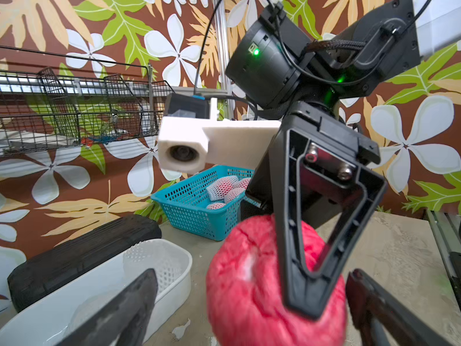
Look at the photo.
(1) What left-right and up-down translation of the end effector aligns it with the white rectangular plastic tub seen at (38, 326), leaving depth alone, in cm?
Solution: 32.6 left and 24.1 down
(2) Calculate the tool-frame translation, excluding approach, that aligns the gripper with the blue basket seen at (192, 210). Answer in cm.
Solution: 15.6 left and 22.1 down
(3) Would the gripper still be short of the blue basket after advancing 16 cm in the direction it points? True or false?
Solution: True
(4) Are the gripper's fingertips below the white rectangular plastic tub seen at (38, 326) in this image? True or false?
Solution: False
